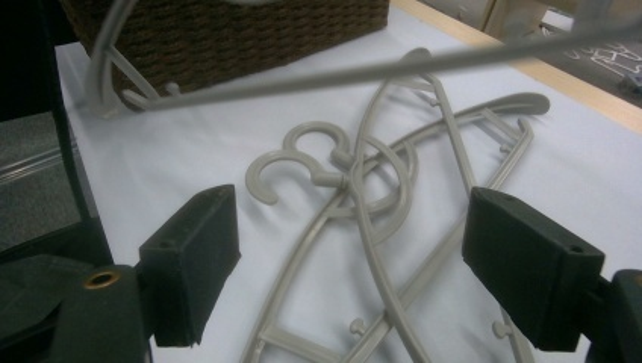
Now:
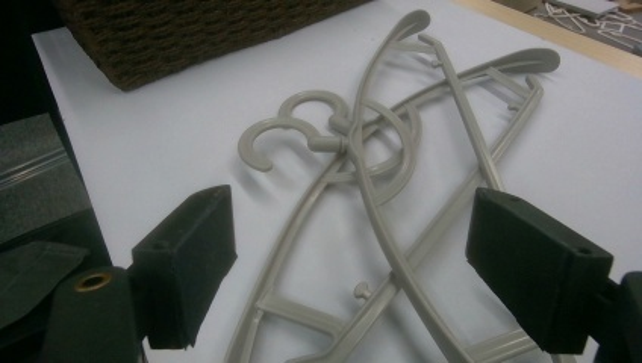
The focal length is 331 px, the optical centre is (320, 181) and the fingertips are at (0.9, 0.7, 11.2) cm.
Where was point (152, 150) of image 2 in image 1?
[161, 173]
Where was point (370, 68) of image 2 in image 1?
[373, 102]
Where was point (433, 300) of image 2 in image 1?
[422, 336]
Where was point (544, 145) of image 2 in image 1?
[532, 188]
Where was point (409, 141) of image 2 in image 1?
[406, 178]
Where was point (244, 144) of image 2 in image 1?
[251, 176]
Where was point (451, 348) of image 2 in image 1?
out of view
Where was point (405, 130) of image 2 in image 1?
[402, 168]
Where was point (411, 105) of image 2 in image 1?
[409, 141]
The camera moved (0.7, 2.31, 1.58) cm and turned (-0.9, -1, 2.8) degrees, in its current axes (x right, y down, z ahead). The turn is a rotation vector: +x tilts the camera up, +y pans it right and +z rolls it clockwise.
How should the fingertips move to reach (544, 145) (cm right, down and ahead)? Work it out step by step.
Same point in image 1: (532, 188)
Lens distortion: small
Corrected for the turn = (532, 188) rotated by (0.9, 1, -2.8) degrees = (540, 172)
Disparity in y = 172 - 145 = 27 px
Pixels from centre = 172 - 181 = -9 px
Depth = (focal length * move down - pixels from centre * move ahead) / disparity = (331 * 2.31 - (-9) * 1.58) / 27 = (764.61 - (-14.22)) / 27 = 778.83 / 27 = 28.8 cm
Right of the camera: about 19.7 cm
Down from the camera: about -3.1 cm
Offset = (right, down, depth) - fingertips = (19.7, -3.1, 28.8) - (0.9, 0.7, 11.2) = (18.8, -3.8, 17.6) cm
Is that point where the fingertips would close? no
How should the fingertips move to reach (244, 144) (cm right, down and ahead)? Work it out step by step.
Same point in image 1: (251, 176)
Lens distortion: small
Corrected for the turn = (251, 176) rotated by (0.9, 1, -2.8) degrees = (257, 174)
Disparity in y = 174 - 144 = 30 px
Pixels from centre = 174 - 181 = -7 px
Depth = (focal length * move down - pixels from centre * move ahead) / disparity = (331 * 2.31 - (-7) * 1.58) / 30 = (764.61 - (-11.06)) / 30 = 775.67 / 30 = 25.9 cm
Right of the camera = (x - centre x) * depth / focal length = (244 - 320) * 25.9 / 331 = -5.9 cm
Down from the camera = (y - centre y) * depth / focal length = (144 - 181) * 25.9 / 331 = -2.9 cm
Offset = (right, down, depth) - fingertips = (-5.9, -2.9, 25.9) - (0.9, 0.7, 11.2) = (-6.8, -3.6, 14.7) cm
Is that point where the fingertips would close? no
